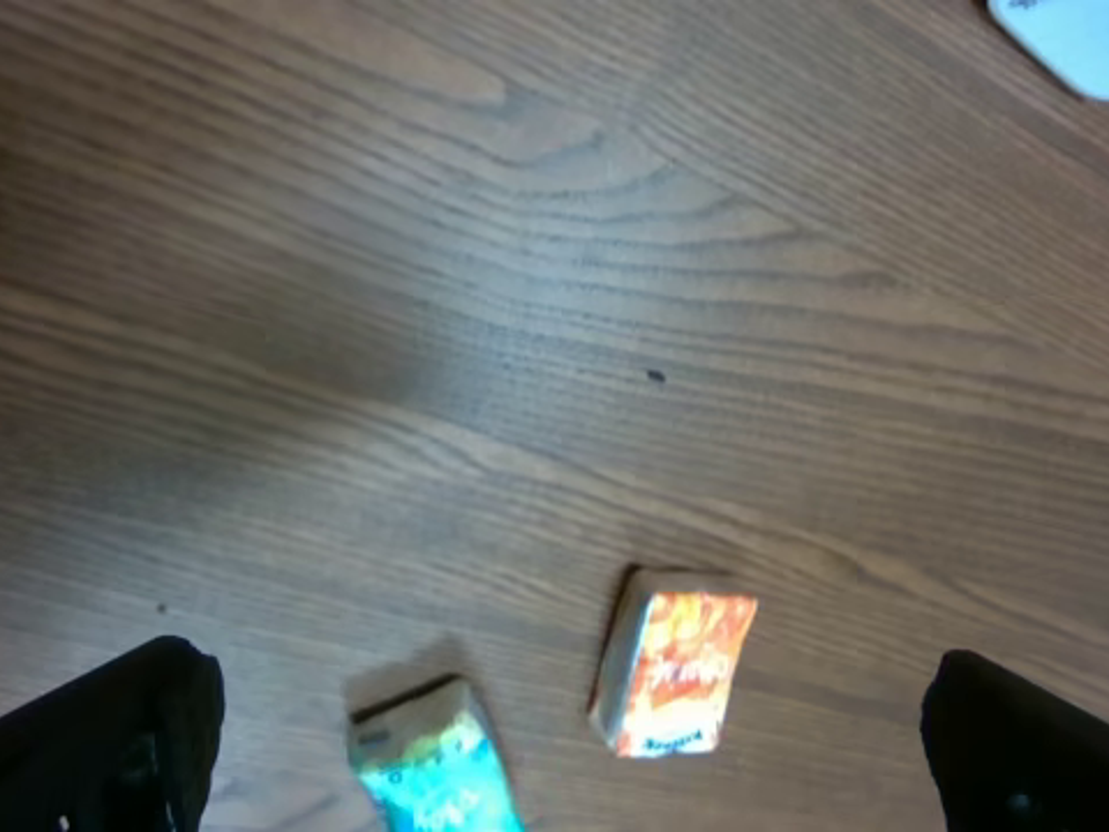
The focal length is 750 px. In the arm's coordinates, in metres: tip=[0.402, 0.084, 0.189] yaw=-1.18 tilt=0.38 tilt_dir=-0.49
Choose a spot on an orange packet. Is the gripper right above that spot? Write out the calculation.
Orange packet: at (682, 622)
Going straight down, the gripper lands at: (407, 400)
Gap right in the image ≈ 0.104 m
Gap up in the image ≈ -0.092 m
Image right, in the arm's axes = (cos(yaw), sin(yaw)) = (cos(-1.18), sin(-1.18)) = (0.381, -0.925)
Image up, in the arm's axes = (-sin(yaw), cos(yaw)) = (0.925, 0.381)
Move = gap right × image right + gap up × image up = 0.104 × (0.381, -0.925) + (-0.092) × (0.925, 0.381) = (-0.045, -0.131) m
Target = tip + move = (0.402, 0.084) + (-0.045, -0.131) = (0.357, -0.047) m
Length of the move = √((-0.045)² + (-0.131)²) = 0.139 m
Lined up (within 0.02 m)? 0.139 ≥ 0.02, so no
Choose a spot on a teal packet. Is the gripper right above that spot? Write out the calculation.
Teal packet: at (426, 754)
Going straight down, the gripper lands at: (407, 400)
Gap right in the image ≈ 0.000 m
Gap up in the image ≈ -0.129 m
Image right, in the arm's axes = (cos(yaw), sin(yaw)) = (cos(-1.18), sin(-1.18)) = (0.381, -0.925)
Image up, in the arm's axes = (-sin(yaw), cos(yaw)) = (0.925, 0.381)
Move = gap right × image right + gap up × image up = 0.000 × (0.381, -0.925) + (-0.129) × (0.925, 0.381) = (-0.119, -0.049) m
Target = tip + move = (0.402, 0.084) + (-0.119, -0.049) = (0.283, 0.035) m
Length of the move = √((-0.119)² + (-0.049)²) = 0.129 m
Lined up (within 0.02 m)? 0.129 ≥ 0.02, so no
